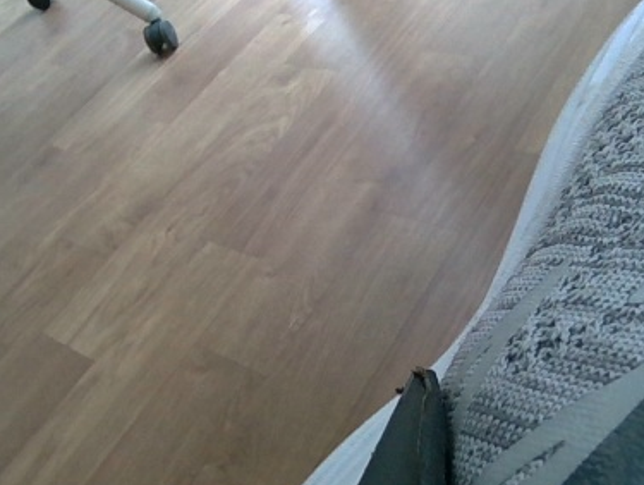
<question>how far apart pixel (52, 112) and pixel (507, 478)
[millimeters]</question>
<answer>approximately 1323 mm</answer>
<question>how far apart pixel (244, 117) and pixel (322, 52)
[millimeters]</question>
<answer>approximately 169 mm</answer>
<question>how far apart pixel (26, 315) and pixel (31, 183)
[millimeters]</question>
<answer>approximately 296 mm</answer>
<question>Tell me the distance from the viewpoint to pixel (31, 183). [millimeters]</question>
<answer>approximately 1129 mm</answer>
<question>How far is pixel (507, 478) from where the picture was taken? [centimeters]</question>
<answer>approximately 7.0 cm</answer>
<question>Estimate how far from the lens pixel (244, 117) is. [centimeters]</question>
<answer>approximately 103.8 cm</answer>
